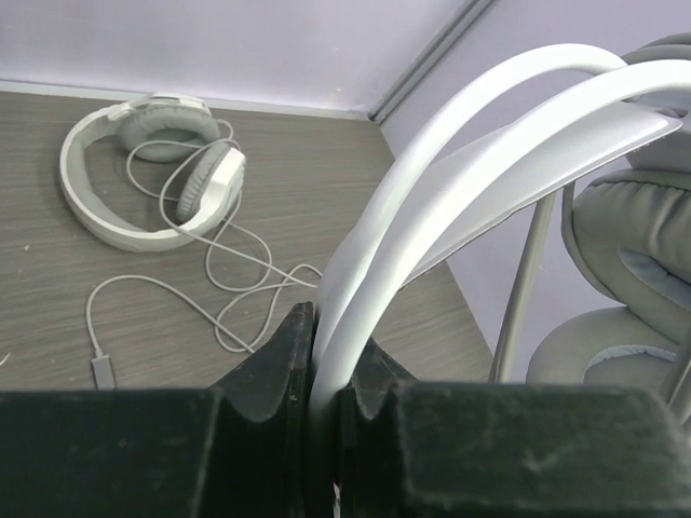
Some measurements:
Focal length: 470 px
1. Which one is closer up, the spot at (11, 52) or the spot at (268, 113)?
the spot at (11, 52)
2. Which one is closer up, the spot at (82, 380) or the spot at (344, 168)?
the spot at (82, 380)
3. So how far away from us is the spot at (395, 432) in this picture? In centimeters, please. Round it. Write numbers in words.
three centimetres
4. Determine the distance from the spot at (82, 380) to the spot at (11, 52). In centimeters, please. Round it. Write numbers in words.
forty centimetres
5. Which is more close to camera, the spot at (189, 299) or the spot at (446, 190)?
the spot at (446, 190)
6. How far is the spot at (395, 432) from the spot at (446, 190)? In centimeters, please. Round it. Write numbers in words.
seven centimetres
